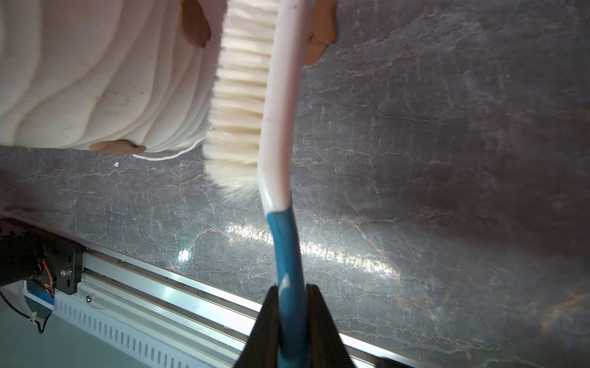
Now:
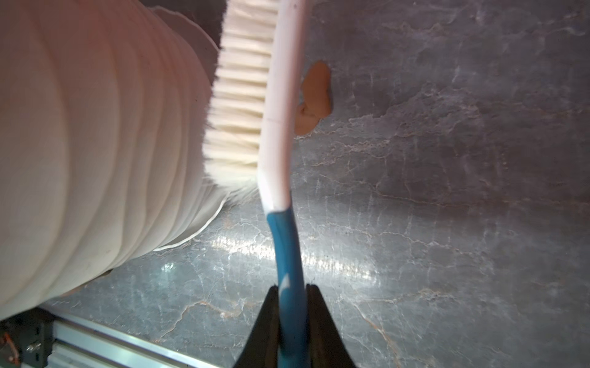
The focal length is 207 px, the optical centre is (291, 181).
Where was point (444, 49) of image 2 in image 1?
out of view
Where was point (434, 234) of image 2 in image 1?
[434, 152]
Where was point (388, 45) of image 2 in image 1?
out of view
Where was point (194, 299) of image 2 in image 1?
[206, 227]
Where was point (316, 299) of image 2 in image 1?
on the gripper
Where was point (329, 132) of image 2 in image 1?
[334, 59]
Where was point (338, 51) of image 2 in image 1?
out of view
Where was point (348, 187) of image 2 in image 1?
[351, 111]
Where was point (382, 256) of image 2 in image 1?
[383, 176]
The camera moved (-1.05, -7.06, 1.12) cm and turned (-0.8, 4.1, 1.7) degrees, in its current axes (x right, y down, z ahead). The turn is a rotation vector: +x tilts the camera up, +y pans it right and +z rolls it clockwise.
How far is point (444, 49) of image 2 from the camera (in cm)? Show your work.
In image 1: out of view, so can't triangulate
Estimated depth: about 16.5 cm
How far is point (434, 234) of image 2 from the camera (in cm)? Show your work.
In image 1: (434, 152)
Lens distortion: small
Corrected for the turn = (434, 152) rotated by (0.8, -4.1, -1.7) degrees = (412, 147)
Parallax in y = 147 - 234 = -87 px
Pixels from centre = 147 - 181 = -34 px
Depth = (focal length * move down - pixels from centre * move ahead) / parallax = (207 * (-7.06) - (-34) * 1.12) / (-87) = (-1461.42 - (-38.08)) / (-87) = -1423.34 / (-87) = 16.4 cm
